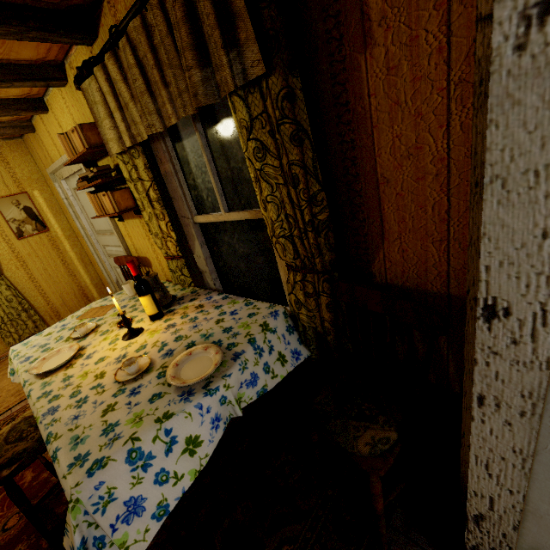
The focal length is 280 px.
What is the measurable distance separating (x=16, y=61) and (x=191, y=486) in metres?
3.46

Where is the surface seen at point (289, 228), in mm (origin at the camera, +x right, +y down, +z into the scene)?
(74, -245, 1437)

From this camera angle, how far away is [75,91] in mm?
2502

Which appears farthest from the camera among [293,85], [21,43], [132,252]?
[132,252]

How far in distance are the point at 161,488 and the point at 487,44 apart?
1682mm

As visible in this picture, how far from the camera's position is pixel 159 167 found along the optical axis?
7.06 feet

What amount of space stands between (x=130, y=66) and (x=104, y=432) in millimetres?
1890

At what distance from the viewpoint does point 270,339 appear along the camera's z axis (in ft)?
5.36

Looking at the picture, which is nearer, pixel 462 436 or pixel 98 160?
pixel 462 436

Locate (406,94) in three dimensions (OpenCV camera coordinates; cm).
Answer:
(48, -65, 100)

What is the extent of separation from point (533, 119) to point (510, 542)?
121 cm

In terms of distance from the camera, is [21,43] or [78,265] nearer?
[21,43]

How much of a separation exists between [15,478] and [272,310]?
96.5 inches

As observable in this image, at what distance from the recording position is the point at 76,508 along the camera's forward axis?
99cm

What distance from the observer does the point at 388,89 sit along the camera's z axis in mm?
1026

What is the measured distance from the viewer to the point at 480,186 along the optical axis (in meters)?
0.62

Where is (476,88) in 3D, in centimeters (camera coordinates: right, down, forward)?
(41, -38, 56)

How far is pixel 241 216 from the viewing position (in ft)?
6.21

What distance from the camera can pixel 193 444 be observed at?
1.21m

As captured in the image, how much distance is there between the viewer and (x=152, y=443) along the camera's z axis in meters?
1.14

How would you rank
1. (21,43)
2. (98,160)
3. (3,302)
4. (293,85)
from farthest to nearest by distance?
(3,302)
(98,160)
(21,43)
(293,85)

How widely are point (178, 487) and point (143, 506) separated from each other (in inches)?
5.3

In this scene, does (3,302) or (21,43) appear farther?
(3,302)
